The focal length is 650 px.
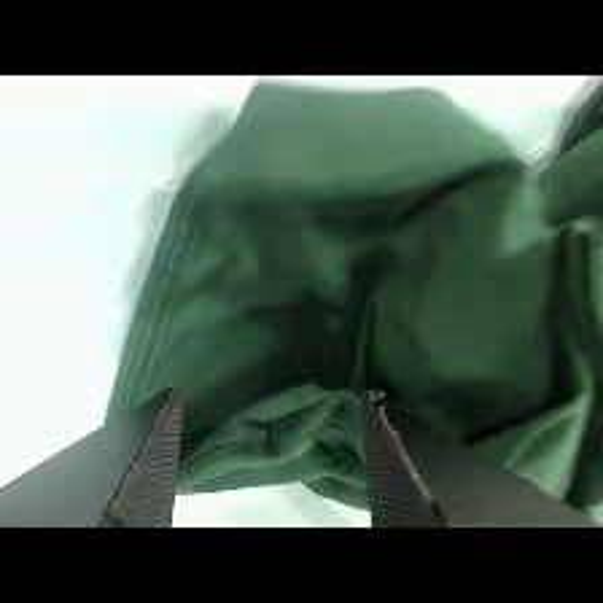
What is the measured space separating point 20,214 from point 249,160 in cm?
6.9

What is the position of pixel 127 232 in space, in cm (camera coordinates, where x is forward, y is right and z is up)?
(18.1, -4.3, 2.2)

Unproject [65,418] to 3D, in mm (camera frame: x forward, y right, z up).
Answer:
(193, -64, -32)

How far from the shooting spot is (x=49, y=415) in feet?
0.619

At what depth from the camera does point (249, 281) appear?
0.210 m

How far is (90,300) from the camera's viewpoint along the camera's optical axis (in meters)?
0.182

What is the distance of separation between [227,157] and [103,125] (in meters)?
0.040

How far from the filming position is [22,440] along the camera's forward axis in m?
0.186

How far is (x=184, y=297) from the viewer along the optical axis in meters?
0.201

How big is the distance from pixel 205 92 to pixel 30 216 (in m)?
0.058

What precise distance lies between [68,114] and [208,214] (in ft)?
0.168

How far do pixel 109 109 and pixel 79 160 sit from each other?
0.049ft

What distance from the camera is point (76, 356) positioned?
187 mm

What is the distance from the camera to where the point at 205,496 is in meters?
0.243

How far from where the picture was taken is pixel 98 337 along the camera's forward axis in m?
0.188

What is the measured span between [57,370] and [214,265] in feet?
0.184

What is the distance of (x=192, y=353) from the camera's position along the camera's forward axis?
0.207 meters

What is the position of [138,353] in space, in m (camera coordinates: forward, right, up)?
(0.198, -0.044, -0.013)
